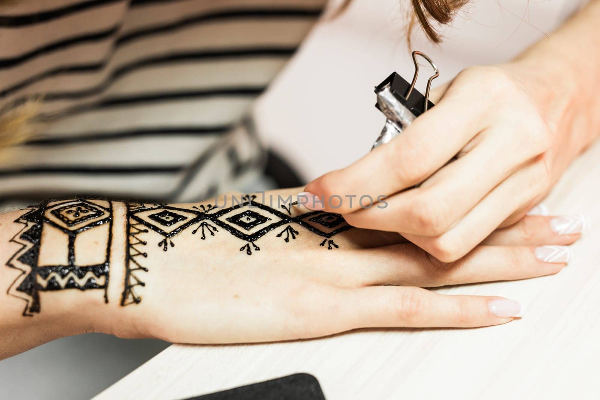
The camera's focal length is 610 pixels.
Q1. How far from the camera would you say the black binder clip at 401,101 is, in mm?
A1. 222 mm.

